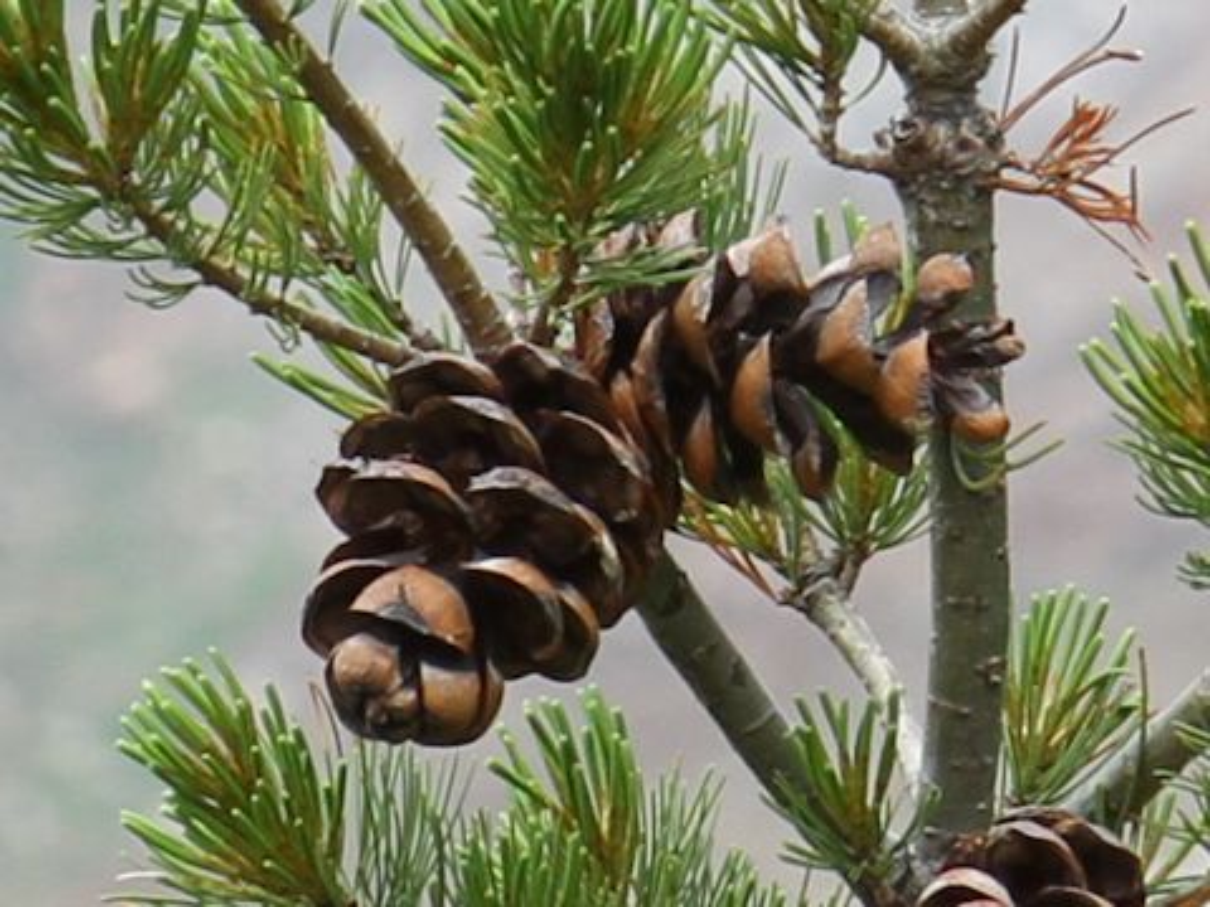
Which of the small twig at column 260, row 296 and the green pine needle at column 1065, row 696 is the camera farther from?
It's the green pine needle.
